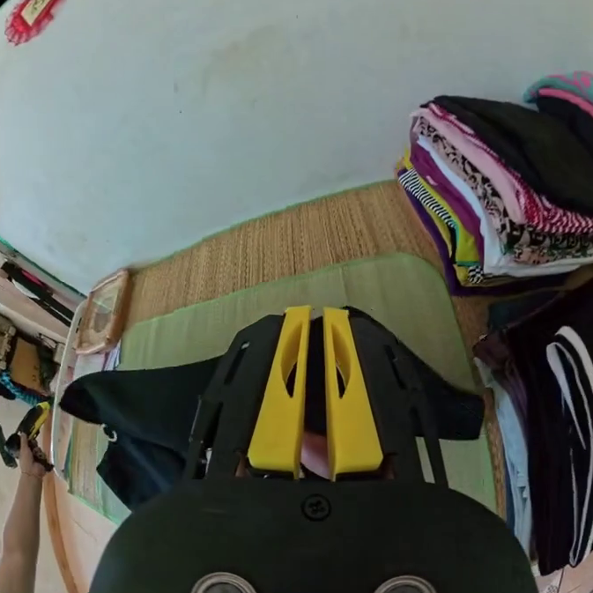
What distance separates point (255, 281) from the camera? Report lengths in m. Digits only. 0.691
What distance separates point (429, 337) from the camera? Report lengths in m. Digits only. 0.443
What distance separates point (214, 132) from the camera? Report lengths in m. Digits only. 0.568
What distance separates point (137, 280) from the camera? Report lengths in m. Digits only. 0.978
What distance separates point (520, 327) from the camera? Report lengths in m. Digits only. 0.268
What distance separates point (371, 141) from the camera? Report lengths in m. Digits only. 0.589
